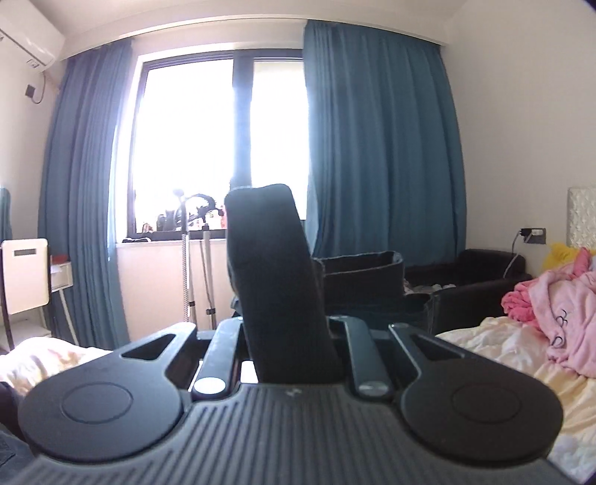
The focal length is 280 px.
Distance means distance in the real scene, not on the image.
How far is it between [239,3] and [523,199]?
7.221 ft

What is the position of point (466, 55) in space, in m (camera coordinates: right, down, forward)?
(1.266, -1.335, 1.386)

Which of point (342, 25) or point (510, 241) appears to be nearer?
point (510, 241)

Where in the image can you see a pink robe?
(559, 310)

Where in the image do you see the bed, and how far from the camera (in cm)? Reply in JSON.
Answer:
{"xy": [495, 343], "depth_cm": 51.0}

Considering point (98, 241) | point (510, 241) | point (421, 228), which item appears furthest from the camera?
point (421, 228)

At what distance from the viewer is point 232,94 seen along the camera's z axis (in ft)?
5.720

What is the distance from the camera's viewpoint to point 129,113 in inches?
63.33

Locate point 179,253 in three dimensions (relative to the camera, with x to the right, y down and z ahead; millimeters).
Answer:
(-682, 80, 1593)

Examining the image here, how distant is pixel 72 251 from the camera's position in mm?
1438

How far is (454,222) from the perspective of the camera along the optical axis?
5.702ft

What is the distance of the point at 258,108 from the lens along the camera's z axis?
1.788 meters

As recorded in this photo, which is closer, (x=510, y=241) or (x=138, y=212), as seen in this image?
(x=510, y=241)

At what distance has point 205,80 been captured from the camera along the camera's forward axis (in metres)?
1.770

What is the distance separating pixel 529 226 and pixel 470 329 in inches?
40.21

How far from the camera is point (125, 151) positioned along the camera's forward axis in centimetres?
163.1

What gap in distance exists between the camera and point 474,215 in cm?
164.7

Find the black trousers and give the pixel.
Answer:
(276, 276)

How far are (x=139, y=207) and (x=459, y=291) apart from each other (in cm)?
201.3

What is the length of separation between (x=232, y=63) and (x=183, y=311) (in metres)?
1.769
